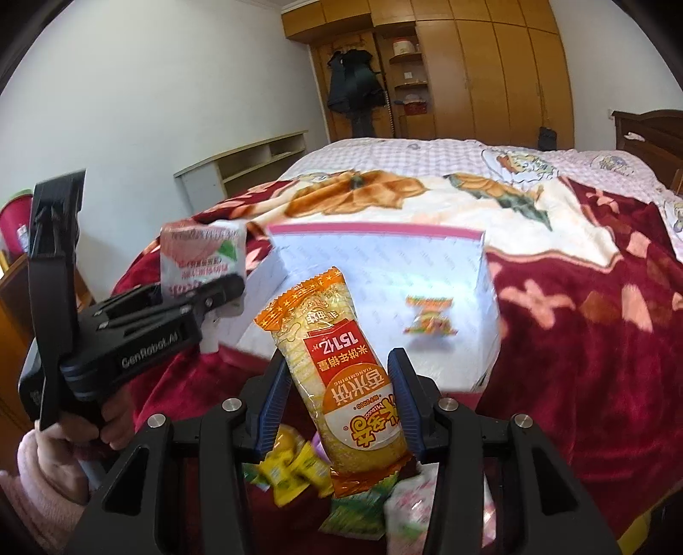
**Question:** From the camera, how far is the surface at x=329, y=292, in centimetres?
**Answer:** 12.7 cm

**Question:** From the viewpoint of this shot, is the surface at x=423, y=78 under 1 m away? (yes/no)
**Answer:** no

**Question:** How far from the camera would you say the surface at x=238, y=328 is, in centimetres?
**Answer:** 30.8 cm

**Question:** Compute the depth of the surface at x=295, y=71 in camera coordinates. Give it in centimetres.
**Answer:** 227.4 cm

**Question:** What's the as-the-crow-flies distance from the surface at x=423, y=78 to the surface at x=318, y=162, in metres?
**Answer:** 2.466 m

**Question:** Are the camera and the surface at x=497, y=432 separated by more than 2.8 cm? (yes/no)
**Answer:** yes

